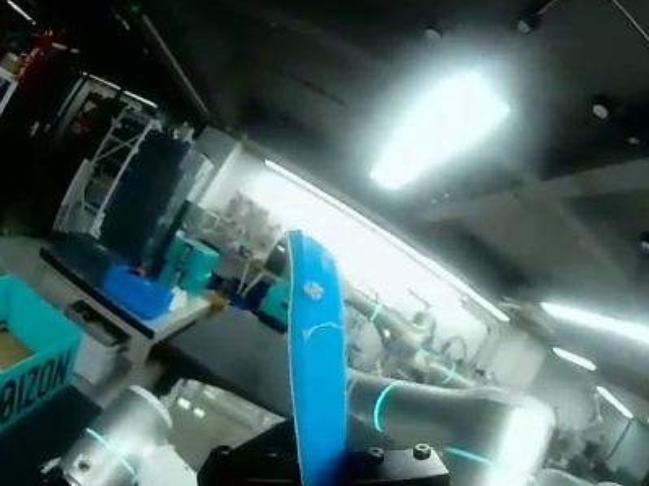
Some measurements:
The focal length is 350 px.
> Depth estimate for point (x=261, y=51), please. Round it.
3.7 m
> how much farther is point (x=503, y=285) compared to point (x=399, y=46)
Round it.
3.0 m
> Camera distance of point (x=72, y=147)? Round it.
3.5 m
> I'd like the distance from the camera to point (x=532, y=267). Round it.
4.4 m
> Estimate how far point (x=399, y=46) lies from point (x=319, y=10) in the physical scene. Round it.
0.7 m
> How much distance separates the camera from point (x=319, y=10)? Round it.
2.5 m
